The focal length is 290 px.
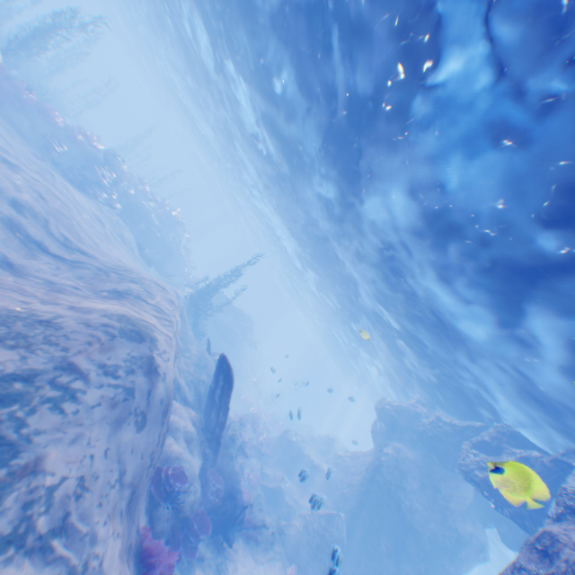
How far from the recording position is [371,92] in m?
9.08

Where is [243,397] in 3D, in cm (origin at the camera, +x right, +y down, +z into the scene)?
(-451, 1116, 2914)

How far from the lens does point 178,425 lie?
10.8 m

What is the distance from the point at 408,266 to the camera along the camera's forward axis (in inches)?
518

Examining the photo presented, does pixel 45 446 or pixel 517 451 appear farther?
pixel 517 451

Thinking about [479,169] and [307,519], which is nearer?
[479,169]

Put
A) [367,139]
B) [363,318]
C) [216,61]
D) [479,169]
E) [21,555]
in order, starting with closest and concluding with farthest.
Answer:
[21,555] → [479,169] → [367,139] → [216,61] → [363,318]

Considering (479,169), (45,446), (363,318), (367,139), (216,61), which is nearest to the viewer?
(45,446)

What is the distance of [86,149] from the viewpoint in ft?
71.5

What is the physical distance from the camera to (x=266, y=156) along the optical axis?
69.8 ft

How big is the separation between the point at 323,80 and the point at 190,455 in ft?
48.2

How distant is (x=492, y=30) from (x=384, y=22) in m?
2.94

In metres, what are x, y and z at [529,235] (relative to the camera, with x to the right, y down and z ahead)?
(6.18, -1.32, 7.34)

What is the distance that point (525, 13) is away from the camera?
5047 mm

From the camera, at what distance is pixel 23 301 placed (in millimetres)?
6547

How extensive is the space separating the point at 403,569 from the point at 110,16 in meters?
78.4

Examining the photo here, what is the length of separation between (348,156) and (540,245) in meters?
7.72

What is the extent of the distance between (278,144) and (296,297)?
3575 cm

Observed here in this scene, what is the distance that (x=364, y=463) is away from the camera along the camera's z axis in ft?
68.4

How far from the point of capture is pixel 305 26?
9891 mm

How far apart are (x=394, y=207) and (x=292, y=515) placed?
19.3 metres

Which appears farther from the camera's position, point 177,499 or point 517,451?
point 517,451

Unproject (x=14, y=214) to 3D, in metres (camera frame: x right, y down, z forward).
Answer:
(-9.43, -2.53, 9.94)
